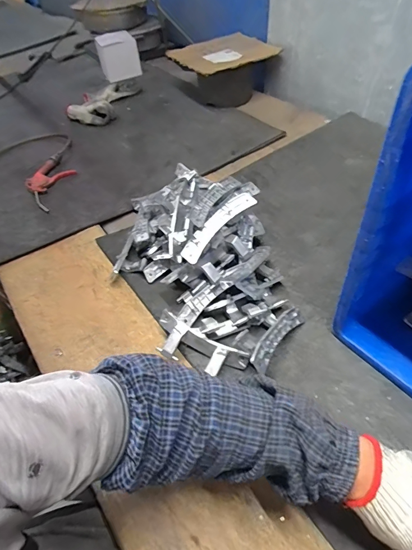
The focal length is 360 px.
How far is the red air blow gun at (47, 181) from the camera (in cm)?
91.6
